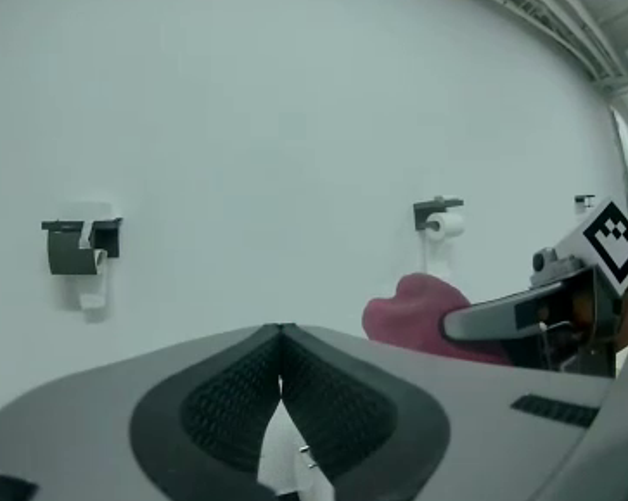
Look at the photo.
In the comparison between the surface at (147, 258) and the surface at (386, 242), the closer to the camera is the surface at (147, 258).
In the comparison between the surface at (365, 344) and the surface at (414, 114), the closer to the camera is the surface at (365, 344).
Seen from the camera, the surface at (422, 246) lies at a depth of 953 mm.
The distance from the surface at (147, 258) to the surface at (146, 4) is 886 mm.
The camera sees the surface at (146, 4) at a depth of 536 mm.
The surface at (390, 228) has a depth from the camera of 897 mm.
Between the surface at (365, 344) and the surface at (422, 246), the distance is 931 mm.
